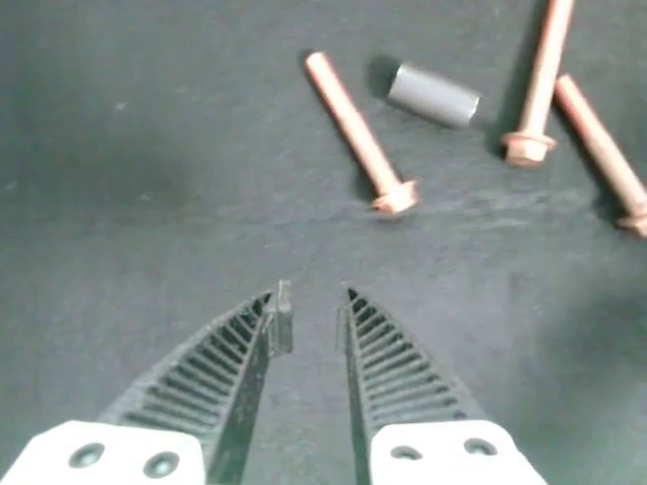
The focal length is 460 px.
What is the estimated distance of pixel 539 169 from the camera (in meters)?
0.20

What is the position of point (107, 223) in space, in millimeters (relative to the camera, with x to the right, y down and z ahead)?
(-97, -10, 205)

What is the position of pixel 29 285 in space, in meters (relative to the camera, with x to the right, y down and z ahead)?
(-0.133, 0.018, 0.207)

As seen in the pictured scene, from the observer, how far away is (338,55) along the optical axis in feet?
0.65

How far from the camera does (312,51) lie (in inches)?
7.79

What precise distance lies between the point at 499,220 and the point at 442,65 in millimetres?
71

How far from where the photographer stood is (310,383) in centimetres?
20.3

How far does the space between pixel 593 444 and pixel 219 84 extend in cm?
22.7

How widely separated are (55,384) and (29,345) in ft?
0.07

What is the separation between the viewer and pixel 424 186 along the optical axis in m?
0.20

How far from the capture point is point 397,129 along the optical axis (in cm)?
19.8

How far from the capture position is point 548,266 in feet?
0.65

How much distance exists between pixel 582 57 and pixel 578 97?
0.069 feet

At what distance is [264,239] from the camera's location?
20.2 cm

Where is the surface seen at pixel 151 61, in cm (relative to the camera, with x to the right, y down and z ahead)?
(-7.6, -8.1, 20.1)

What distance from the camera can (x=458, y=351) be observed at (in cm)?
20.0

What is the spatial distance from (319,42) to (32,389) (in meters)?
0.20

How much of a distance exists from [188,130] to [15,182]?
8.2 cm
